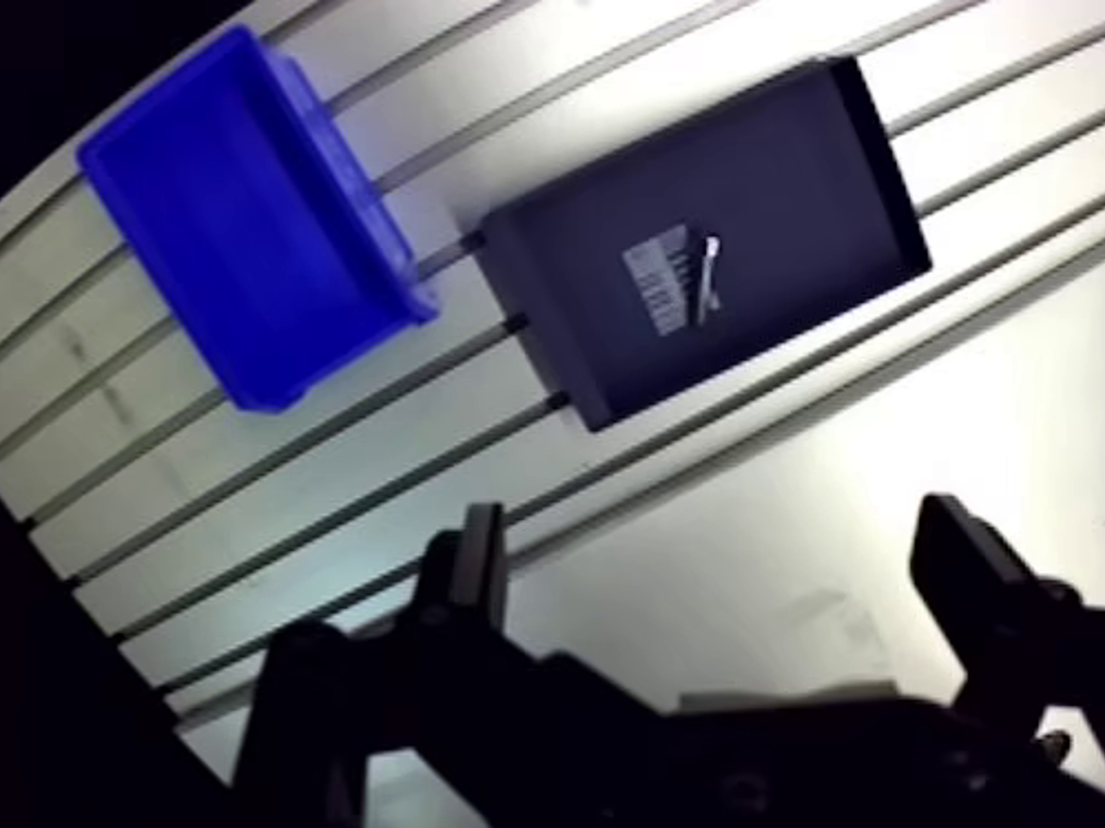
**Question:** Grasp planning: width of the shallow black tray at (829, 187)?
**Answer:** approx. 12.9cm

**Question:** camera to the blue plastic bin at (251, 220) distance pls
**Answer:** approx. 42.1cm

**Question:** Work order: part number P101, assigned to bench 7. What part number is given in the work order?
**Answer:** The part number in the work order is P101.

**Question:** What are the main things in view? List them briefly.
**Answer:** A bin, a tray, a slotted table, gripper fingers

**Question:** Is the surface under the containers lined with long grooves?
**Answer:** Yes, it is

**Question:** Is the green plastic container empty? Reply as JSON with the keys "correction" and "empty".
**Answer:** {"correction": "The plastic container is blue, not green.", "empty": true}

**Question:** How far from the blue plastic bin at (251, 220) is the slotted alu table at (917, 443)?
**Answer:** approx. 40.4cm

